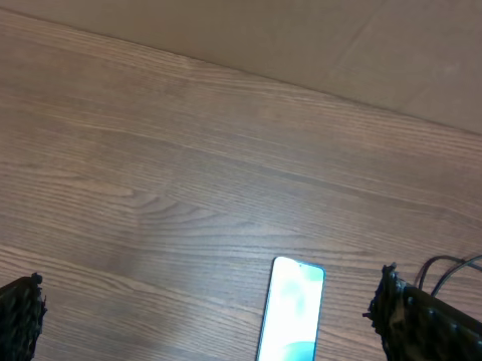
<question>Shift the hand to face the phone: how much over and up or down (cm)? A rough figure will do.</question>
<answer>You'd go 13cm to the right and 27cm down.</answer>
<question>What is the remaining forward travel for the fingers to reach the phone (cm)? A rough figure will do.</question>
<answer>27cm ahead.</answer>
